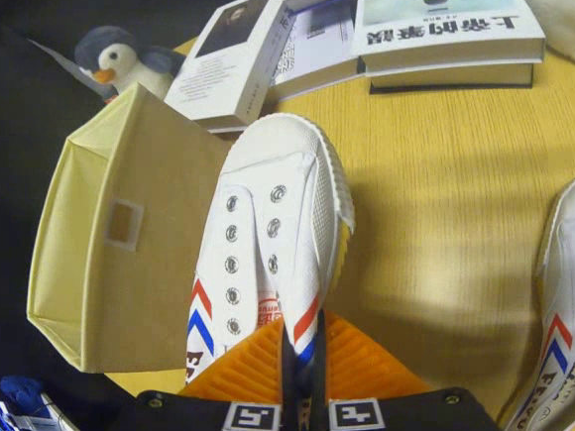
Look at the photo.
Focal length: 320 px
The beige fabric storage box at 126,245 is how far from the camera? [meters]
The depth is 0.228m.

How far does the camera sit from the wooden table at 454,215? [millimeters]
Close to 241mm.

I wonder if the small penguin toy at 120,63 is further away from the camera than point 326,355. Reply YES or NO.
YES.

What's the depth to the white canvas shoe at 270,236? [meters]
About 0.145m.

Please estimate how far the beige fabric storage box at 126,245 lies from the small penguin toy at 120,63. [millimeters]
They're about 343mm apart.

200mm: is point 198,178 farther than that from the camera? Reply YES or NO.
YES.

